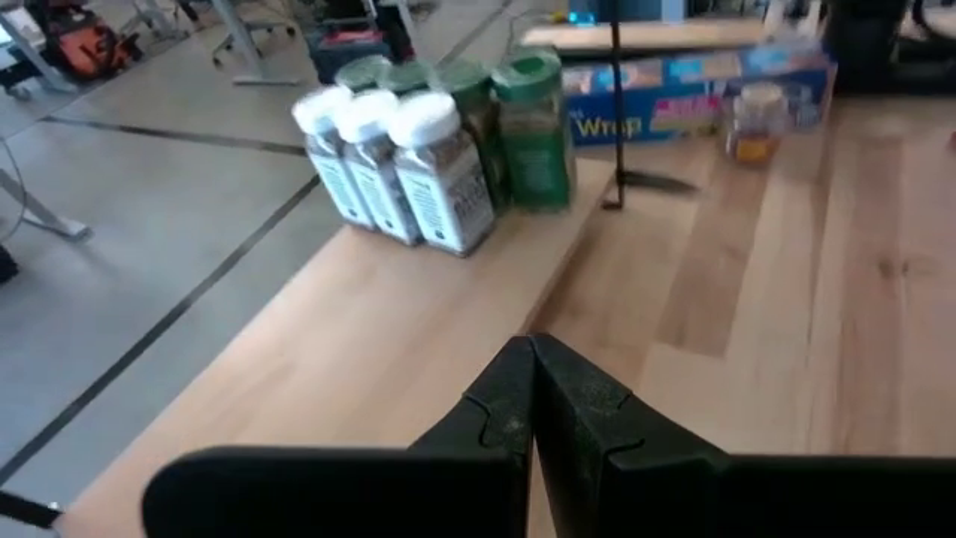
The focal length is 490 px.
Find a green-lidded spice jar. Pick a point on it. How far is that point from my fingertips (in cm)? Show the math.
Where the fingertips would meet: pixel (526, 358), depth ≈ 11.0 cm
Green-lidded spice jar: pixel (535, 129), depth ≈ 31.0 cm
Forward = object depth − fingertip depth = 31.0 − 11.0 = 20.0 cm
Right of the fingertips ≈ 2.4 cm
Down from the fingertips ≈ -11.1 cm
Distance = √(forward² + right² + down²) = √(20.0² + 2.4² + (-11.1)²) = 23.0 cm
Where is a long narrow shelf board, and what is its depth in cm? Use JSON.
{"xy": [356, 357], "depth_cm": 31.2}
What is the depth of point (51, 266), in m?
2.26
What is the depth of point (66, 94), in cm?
433.1
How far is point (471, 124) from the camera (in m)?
0.32
